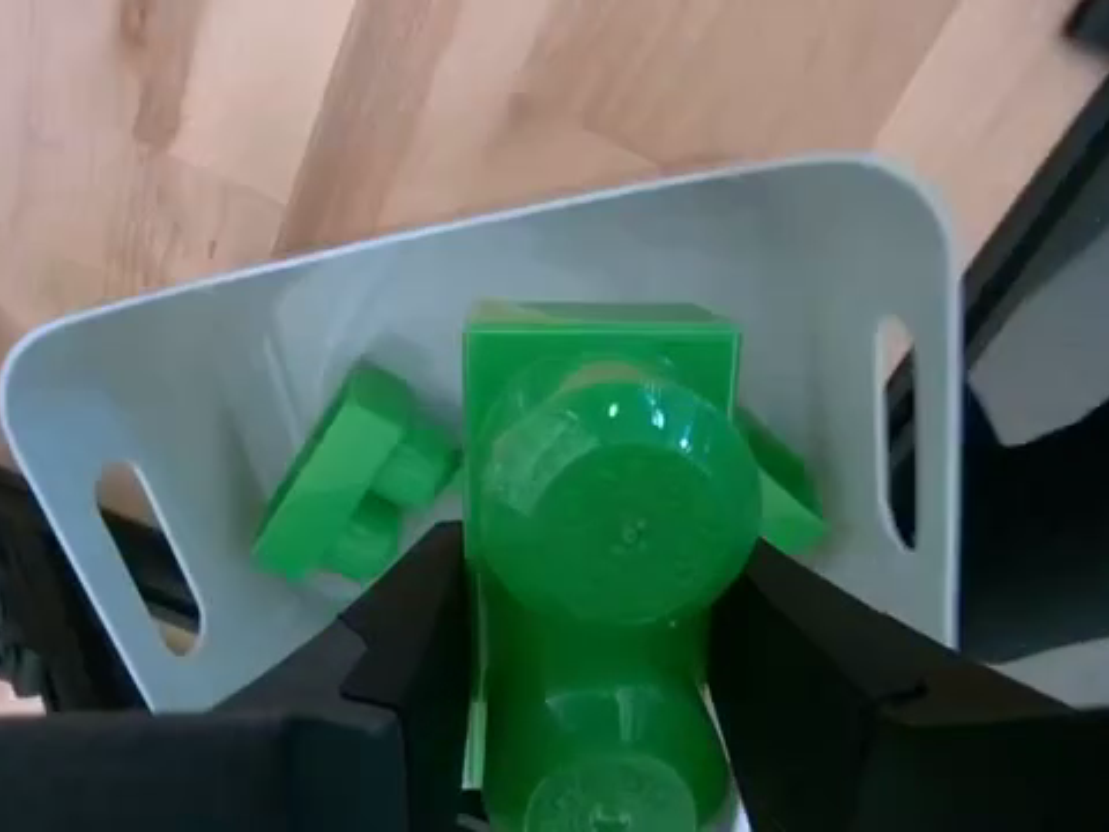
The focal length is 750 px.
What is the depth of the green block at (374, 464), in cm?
23.8
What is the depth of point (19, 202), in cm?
22.0
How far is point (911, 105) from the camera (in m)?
0.204
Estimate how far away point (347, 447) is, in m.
0.215
